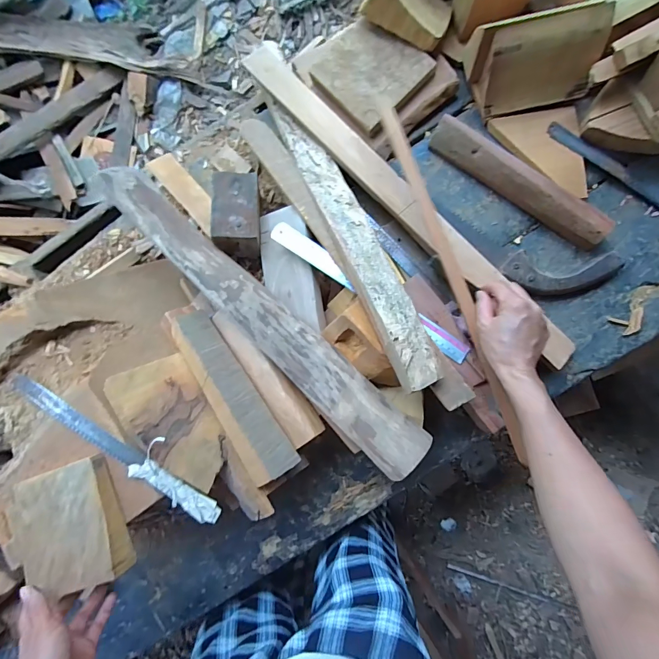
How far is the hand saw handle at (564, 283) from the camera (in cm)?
56.1
